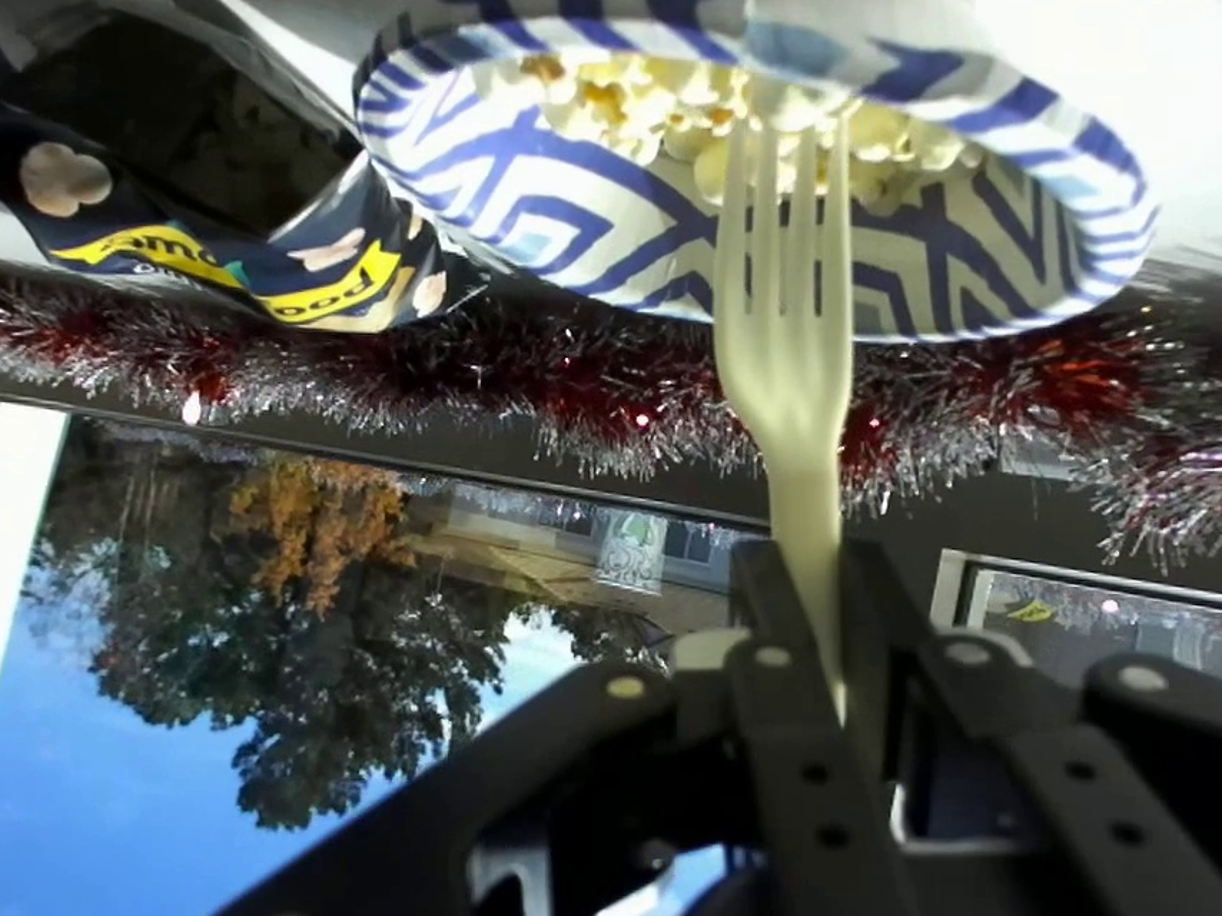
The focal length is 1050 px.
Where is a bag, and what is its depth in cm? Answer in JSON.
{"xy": [170, 163], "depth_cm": 21.5}
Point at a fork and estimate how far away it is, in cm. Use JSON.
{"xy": [781, 325], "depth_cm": 16.9}
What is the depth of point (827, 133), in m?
0.177
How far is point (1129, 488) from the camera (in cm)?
34.7
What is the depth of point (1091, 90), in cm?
20.2
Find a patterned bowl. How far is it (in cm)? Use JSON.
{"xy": [1010, 246], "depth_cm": 21.8}
